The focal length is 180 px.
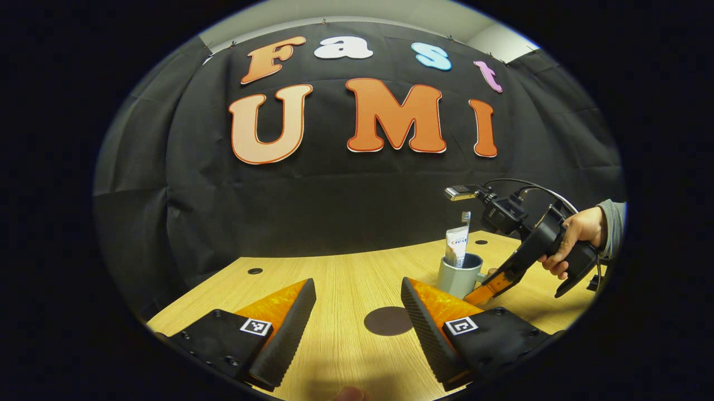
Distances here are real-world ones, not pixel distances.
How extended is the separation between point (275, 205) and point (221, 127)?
411 mm

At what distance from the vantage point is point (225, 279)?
428 millimetres

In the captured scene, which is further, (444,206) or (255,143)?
(444,206)

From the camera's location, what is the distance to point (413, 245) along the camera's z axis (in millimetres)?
711

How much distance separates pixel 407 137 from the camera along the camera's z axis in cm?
57.2

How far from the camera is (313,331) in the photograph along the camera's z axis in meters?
0.274

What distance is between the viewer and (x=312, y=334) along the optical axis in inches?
10.41

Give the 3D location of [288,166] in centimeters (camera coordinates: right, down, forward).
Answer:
(-22.2, -14.3, 53.7)

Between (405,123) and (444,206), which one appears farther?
(444,206)

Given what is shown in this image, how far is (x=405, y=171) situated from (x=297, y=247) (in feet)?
1.651

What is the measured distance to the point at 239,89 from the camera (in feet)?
1.393

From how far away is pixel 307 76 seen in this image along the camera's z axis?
0.450 metres

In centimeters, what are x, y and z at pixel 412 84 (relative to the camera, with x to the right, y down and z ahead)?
(20.9, -52.1, 50.4)

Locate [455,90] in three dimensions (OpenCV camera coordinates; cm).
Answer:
(42.8, -57.0, 53.2)

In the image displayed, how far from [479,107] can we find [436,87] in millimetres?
265

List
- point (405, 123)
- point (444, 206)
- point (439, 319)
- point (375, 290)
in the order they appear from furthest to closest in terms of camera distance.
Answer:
point (444, 206), point (405, 123), point (375, 290), point (439, 319)

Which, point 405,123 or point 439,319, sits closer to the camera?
point 439,319

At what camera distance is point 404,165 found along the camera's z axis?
23.66 inches

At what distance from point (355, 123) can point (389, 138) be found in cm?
12.8

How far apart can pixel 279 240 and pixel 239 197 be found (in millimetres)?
234

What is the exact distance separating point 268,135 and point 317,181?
24.6cm

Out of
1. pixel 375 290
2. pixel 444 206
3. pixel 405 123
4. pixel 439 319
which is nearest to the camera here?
pixel 439 319

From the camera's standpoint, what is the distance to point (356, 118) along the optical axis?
1.711 ft
